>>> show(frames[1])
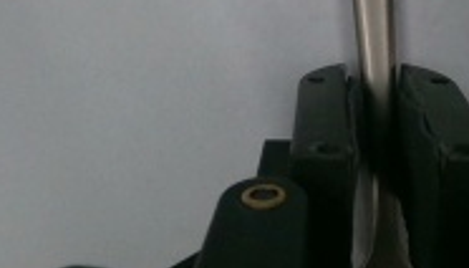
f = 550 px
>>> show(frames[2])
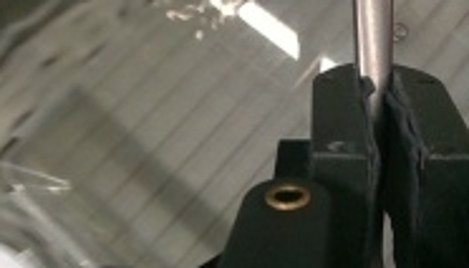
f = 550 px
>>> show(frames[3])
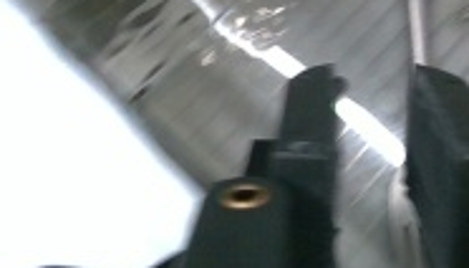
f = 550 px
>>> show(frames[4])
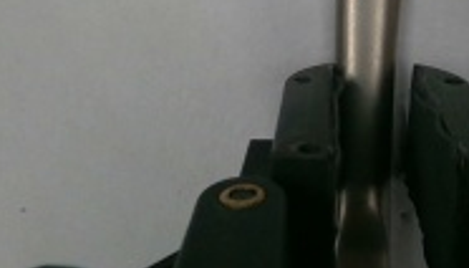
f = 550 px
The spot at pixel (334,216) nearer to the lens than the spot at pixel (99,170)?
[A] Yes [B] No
[A]
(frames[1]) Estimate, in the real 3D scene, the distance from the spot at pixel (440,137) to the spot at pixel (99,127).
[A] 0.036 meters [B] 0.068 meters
[B]
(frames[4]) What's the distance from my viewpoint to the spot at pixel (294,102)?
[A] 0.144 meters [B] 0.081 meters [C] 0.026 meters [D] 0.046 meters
[B]
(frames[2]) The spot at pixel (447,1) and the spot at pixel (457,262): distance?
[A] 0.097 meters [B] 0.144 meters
[B]
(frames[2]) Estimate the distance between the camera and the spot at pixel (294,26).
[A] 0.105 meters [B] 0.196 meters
[B]
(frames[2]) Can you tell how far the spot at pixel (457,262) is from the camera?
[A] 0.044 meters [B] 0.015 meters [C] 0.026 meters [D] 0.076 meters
[D]
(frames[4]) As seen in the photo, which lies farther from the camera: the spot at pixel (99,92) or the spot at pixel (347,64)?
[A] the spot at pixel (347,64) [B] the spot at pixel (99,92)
[B]
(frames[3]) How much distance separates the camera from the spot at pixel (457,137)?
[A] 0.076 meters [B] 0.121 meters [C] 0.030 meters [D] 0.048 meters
[A]
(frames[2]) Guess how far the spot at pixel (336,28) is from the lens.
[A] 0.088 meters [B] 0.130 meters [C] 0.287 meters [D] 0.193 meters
[D]
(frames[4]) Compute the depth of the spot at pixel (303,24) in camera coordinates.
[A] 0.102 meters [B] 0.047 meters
[A]
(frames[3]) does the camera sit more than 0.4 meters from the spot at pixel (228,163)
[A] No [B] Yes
[A]
